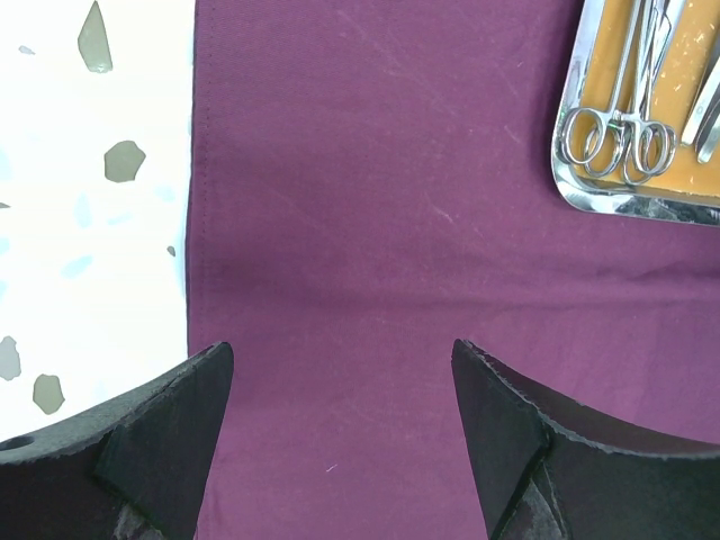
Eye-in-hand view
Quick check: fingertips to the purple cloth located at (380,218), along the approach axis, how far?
Roughly 8.4 cm.
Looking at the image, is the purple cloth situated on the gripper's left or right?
Right, judging by the image.
